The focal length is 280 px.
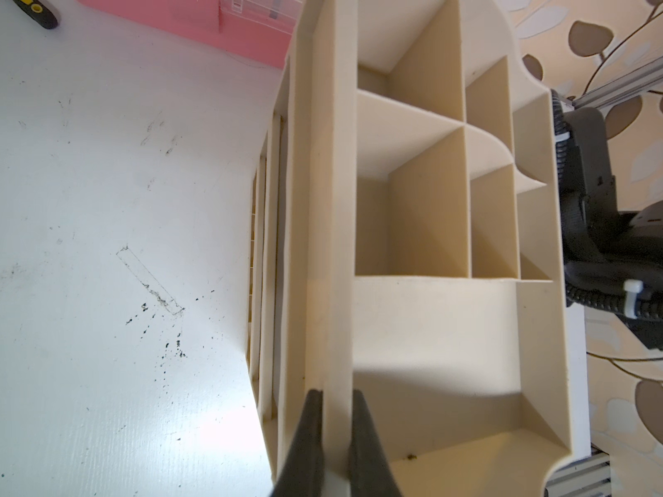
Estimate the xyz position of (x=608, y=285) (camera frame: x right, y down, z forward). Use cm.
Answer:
(18.4, 2.3, 18.0)

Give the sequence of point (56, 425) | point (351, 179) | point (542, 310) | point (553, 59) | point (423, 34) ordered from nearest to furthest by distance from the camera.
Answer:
point (351, 179) → point (423, 34) → point (542, 310) → point (56, 425) → point (553, 59)

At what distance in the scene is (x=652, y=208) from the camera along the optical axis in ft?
0.653

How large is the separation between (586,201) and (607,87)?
67.5 cm

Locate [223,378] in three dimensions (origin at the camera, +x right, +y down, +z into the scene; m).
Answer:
(-0.123, 0.139, 0.320)

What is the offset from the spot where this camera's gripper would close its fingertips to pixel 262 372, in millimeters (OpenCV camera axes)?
(-44, 21, 76)

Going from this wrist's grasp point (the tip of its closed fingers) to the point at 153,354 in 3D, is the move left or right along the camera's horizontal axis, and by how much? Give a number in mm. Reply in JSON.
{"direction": "left", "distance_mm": 191}

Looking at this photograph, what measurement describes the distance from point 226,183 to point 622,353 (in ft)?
2.728

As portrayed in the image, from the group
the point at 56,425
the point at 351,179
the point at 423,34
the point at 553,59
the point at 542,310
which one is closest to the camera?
the point at 351,179

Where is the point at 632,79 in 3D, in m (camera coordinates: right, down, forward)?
(0.639, -0.336, 0.572)

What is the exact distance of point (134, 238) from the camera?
0.986 feet

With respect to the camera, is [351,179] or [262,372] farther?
[262,372]

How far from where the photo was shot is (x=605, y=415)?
0.589 m

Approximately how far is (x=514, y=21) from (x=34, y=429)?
822 millimetres

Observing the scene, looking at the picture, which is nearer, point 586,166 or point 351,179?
point 351,179

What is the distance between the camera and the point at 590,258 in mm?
192

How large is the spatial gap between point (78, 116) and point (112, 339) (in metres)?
0.219

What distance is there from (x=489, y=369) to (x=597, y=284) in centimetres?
9.4

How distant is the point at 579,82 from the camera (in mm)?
604

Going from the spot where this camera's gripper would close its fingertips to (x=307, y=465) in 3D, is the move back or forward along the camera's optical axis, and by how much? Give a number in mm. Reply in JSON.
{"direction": "back", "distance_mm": 31}

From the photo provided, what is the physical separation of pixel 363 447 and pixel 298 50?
0.405 feet

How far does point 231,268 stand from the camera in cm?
33.3

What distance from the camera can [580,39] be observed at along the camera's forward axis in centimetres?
50.3

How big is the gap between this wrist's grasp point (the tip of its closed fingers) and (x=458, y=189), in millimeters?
100

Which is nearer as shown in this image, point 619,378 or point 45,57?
point 45,57

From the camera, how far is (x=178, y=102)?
1.072 ft

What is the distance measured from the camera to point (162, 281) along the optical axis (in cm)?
30.6
